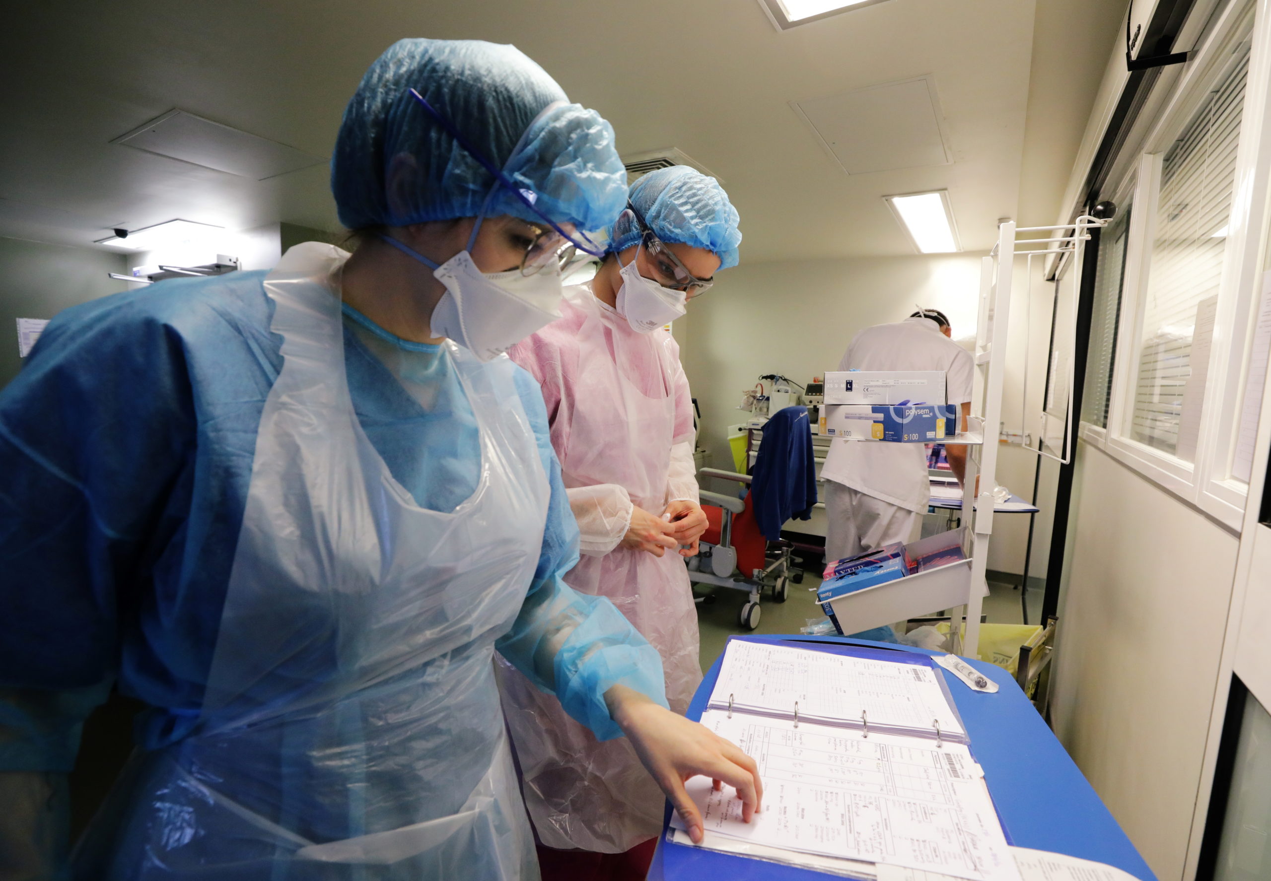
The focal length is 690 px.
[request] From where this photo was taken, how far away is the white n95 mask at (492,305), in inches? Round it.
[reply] 28 in
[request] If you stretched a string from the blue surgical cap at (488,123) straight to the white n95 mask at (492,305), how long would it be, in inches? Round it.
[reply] 7 in
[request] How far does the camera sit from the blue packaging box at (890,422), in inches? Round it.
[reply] 56 in
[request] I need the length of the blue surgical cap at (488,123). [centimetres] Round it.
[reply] 27 cm
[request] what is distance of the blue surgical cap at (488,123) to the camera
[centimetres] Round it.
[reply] 65 cm
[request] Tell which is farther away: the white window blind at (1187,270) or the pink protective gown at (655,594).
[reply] the white window blind
